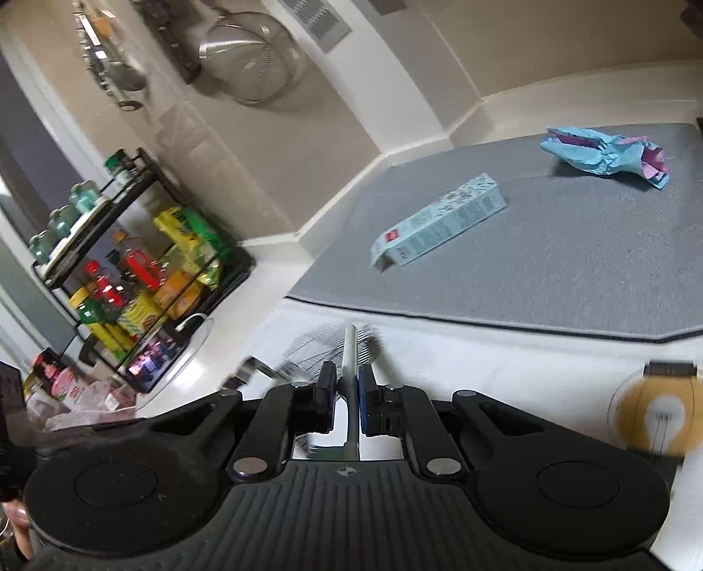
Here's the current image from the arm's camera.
The photo places the spot at (469, 432) at a depth of 7 cm.
The distance from the camera to the spot at (277, 95) comes out to 44 cm.
The camera is separated from the spot at (365, 83) by 45 cm.
The photo places the spot at (490, 103) at a depth of 46 cm.
Along the camera's viewing axis, the spot at (111, 210) is 62 cm out.
Measured from the camera, the spot at (590, 487) is 4 cm away.
